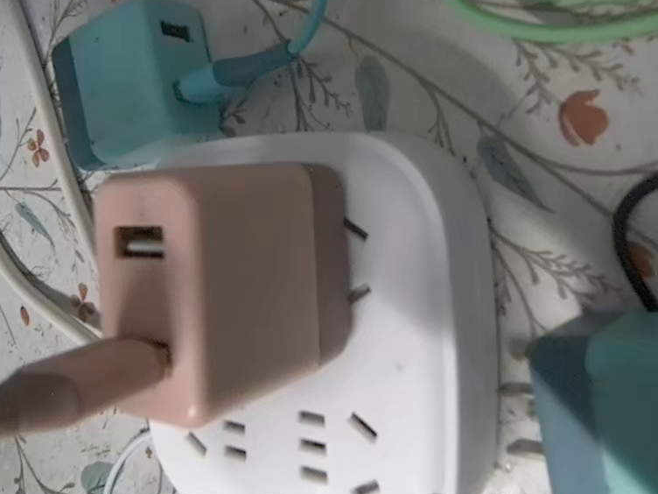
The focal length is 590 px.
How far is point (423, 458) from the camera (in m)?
0.13
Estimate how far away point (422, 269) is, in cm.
12.4
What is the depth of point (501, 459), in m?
0.15
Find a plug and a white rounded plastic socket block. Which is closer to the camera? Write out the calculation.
Plug: pixel (219, 243), depth ≈ 9.7 cm
White rounded plastic socket block: pixel (376, 436), depth ≈ 13.2 cm
Comparison: 9.7 < 13.2
Closer: plug
